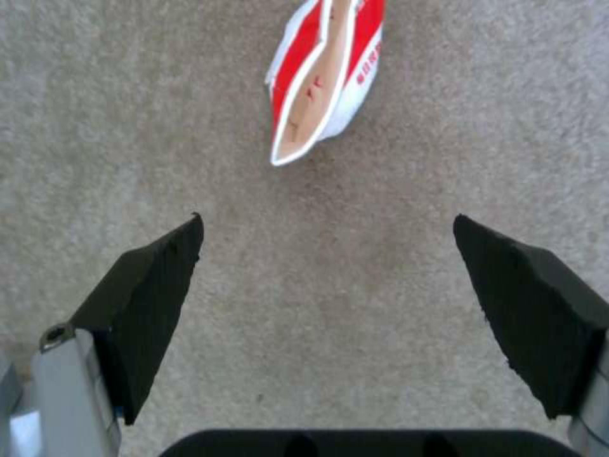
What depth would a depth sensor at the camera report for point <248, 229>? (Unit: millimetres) 279 millimetres
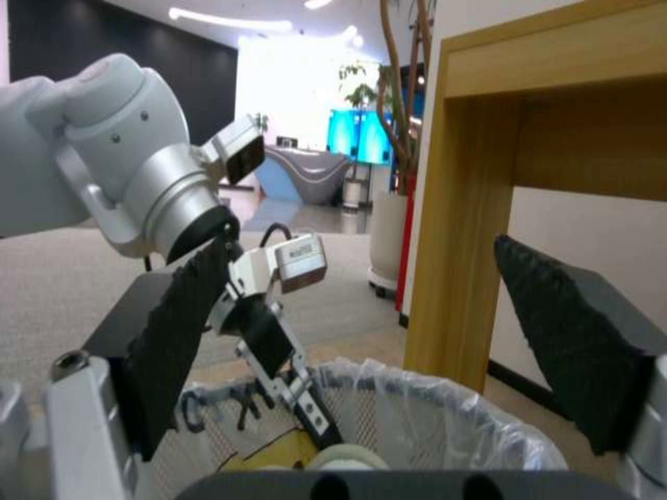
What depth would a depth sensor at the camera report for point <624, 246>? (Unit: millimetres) 1060 millimetres
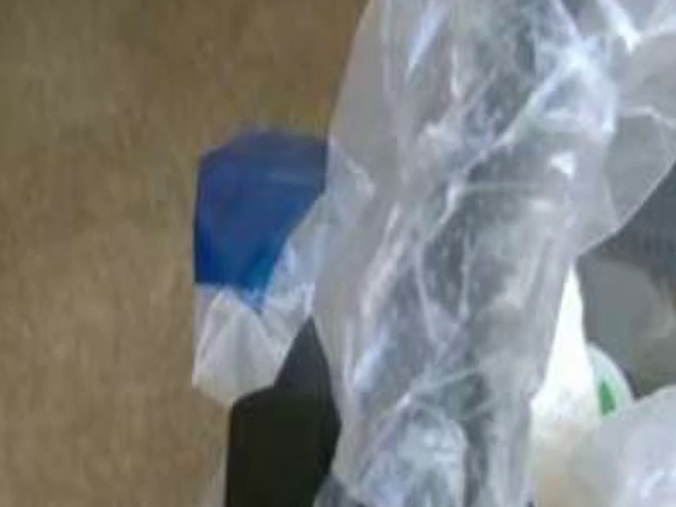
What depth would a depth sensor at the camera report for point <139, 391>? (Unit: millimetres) 562 millimetres
